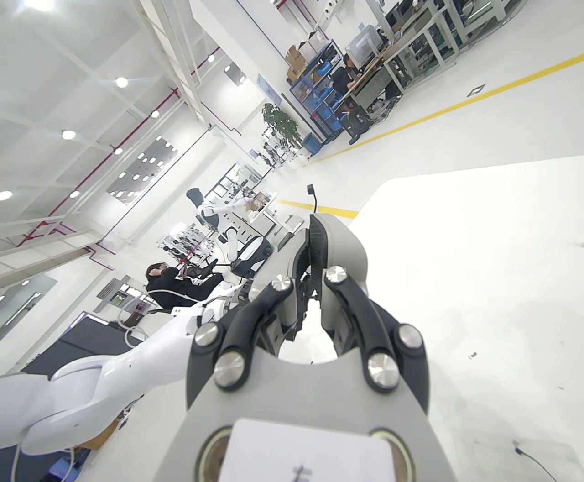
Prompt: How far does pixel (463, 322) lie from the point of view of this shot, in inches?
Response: 12 in

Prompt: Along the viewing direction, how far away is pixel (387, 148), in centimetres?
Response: 256 cm

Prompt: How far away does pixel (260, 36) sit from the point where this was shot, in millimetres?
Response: 3976 mm

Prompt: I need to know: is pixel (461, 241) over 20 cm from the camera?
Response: yes

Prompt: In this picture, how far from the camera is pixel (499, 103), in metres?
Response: 1.63 m

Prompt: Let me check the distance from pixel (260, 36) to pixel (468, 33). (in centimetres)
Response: 352 cm

